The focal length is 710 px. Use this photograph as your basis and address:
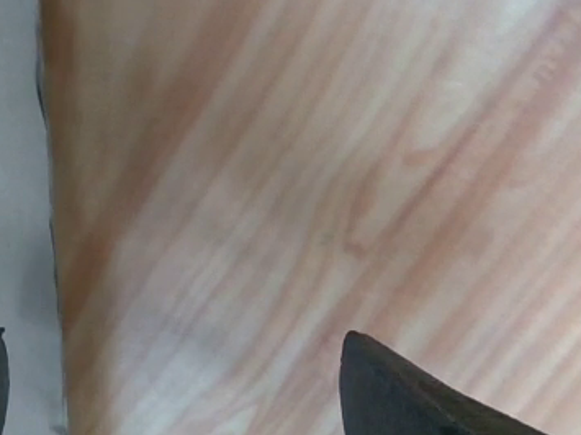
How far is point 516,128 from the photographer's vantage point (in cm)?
15.8

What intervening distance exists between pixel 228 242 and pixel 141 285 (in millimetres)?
25

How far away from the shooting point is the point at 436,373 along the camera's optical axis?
175mm

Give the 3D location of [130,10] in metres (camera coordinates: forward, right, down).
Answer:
(0.155, -0.036, -0.046)

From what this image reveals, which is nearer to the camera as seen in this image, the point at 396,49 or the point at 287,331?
the point at 396,49

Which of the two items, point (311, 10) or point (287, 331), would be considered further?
point (287, 331)

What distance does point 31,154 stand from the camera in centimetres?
16.6

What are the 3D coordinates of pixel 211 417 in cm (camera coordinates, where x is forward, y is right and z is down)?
(18.4, -2.1, 5.3)

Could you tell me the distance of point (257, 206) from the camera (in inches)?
6.54

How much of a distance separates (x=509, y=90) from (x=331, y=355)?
7.2 centimetres

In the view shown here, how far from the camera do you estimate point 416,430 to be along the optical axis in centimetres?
10.4

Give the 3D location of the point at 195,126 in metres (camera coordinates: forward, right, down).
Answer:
(0.161, -0.022, -0.021)

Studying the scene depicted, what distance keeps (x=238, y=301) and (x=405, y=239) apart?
42mm

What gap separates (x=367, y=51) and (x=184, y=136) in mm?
44

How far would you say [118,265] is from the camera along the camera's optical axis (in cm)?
17.3

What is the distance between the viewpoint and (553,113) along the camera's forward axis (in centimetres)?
15.6

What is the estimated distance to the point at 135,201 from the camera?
0.168m

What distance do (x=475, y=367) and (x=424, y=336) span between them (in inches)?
0.56

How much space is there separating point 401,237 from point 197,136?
0.052m

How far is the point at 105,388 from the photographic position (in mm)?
183
